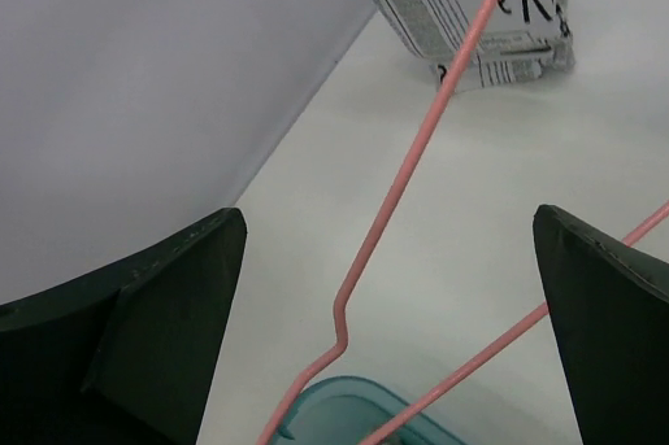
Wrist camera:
What's the left-right separation from the fingertips to the teal basket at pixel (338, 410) (metres)? left 0.038 m
how far do I still have to push forward to be even with the teal basket
I need it in metres. roughly 0.024 m
